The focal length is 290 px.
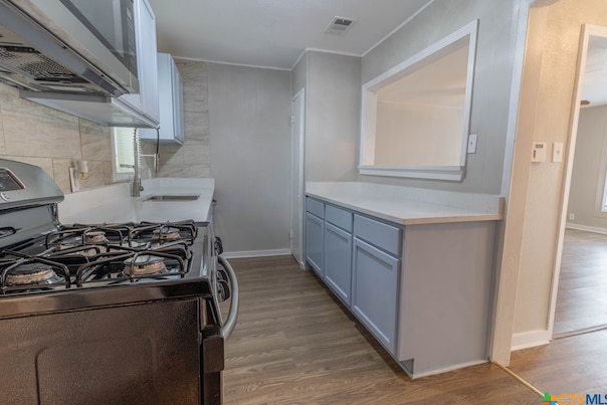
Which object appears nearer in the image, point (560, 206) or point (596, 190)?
point (560, 206)

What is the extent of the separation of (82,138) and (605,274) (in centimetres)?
490

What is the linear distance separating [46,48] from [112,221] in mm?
772

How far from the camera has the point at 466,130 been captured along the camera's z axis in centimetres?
181

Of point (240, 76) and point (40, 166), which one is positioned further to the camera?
point (240, 76)

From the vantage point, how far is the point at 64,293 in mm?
538

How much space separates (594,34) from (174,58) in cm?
354

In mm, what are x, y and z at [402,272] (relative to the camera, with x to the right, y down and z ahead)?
(516, 367, 1523)

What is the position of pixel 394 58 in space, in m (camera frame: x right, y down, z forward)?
(0.78, -1.24, 2.55)

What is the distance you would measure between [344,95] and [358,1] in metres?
1.03

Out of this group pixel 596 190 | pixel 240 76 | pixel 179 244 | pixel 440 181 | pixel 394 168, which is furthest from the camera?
pixel 596 190

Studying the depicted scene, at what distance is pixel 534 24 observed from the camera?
4.79 ft

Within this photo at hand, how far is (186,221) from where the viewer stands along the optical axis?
1.20 metres

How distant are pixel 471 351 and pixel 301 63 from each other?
2954 mm

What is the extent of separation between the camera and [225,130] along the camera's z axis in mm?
3516

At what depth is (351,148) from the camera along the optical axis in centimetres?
317

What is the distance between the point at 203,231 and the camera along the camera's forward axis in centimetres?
115

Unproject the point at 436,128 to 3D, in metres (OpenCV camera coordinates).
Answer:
(2.38, -1.33, 5.27)

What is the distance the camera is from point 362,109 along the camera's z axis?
3.09 meters

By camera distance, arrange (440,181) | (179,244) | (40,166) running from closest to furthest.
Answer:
(179,244) < (40,166) < (440,181)

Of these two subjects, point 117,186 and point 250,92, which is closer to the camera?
point 117,186

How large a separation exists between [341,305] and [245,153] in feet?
6.95

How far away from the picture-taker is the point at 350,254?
2.12 m
